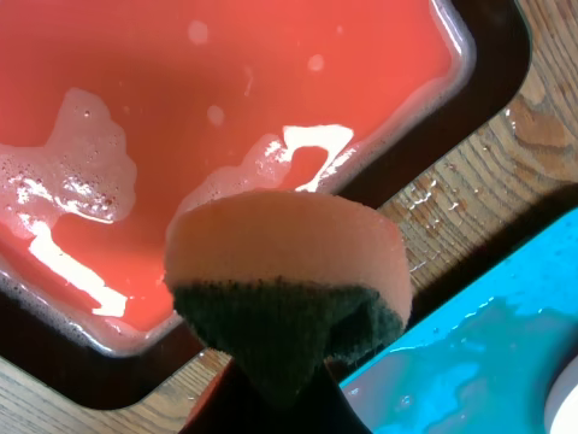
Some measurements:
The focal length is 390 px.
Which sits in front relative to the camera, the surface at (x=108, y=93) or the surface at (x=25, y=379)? surface at (x=108, y=93)
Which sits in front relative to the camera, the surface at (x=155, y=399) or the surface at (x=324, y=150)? surface at (x=324, y=150)
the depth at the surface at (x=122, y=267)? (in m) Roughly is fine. 0.21
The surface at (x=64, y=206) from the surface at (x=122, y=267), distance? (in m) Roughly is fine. 0.04
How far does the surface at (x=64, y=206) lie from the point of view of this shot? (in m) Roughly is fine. 0.19
